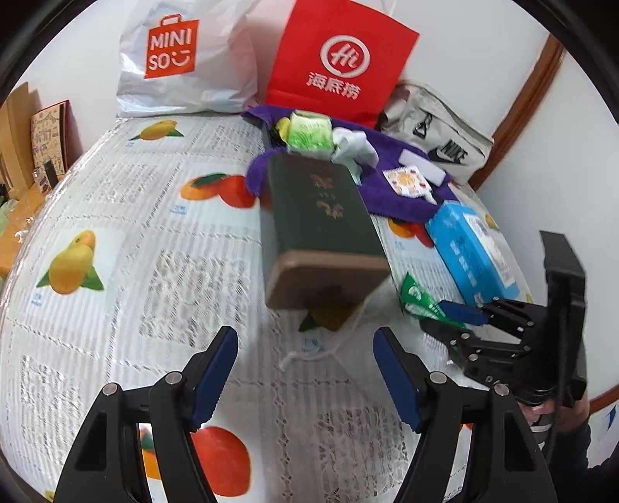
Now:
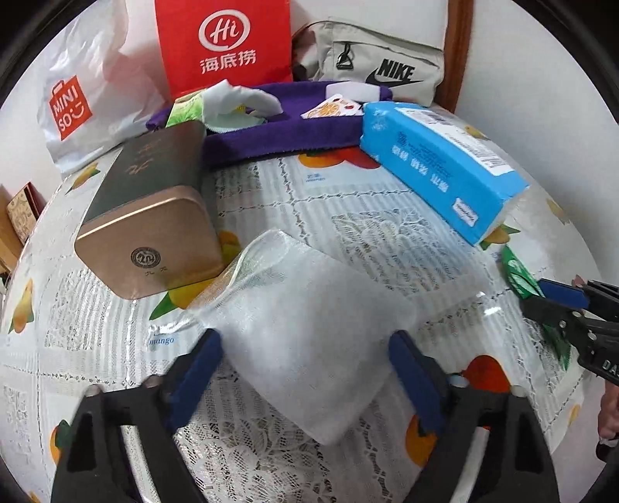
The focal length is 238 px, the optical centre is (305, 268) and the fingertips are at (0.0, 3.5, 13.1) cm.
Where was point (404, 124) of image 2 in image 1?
[466, 231]
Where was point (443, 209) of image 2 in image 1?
[467, 296]
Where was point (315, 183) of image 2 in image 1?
[399, 251]
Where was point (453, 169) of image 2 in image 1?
[484, 275]
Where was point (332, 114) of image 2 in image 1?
[411, 188]
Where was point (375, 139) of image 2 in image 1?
[440, 229]
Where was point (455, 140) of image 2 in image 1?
[491, 255]
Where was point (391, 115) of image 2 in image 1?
[460, 221]
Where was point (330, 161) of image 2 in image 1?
[407, 233]
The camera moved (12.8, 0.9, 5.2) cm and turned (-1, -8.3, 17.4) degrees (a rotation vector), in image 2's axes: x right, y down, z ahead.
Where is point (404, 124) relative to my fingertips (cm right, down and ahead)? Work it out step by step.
Same point in image 1: (466, 231)
Lens distortion: too large to triangulate
Estimated depth ~ 16.0 cm
Right of the camera ~ 8.3 cm
Down from the camera ~ -12.1 cm
Offset = (right, down, depth) - fingertips = (8.3, -12.1, 16.0) - (0.0, 3.5, 13.1) = (8.3, -15.6, 2.9) cm
Between the fingers? no
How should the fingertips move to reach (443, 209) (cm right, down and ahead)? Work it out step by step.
Same point in image 1: (467, 296)
Lens distortion: too large to triangulate
Estimated depth ~ 16.9 cm
Right of the camera ~ 11.4 cm
Down from the camera ~ -4.9 cm
Offset = (right, down, depth) - fingertips = (11.4, -4.9, 16.9) - (0.0, 3.5, 13.1) = (11.4, -8.4, 3.8) cm
Between the fingers? no
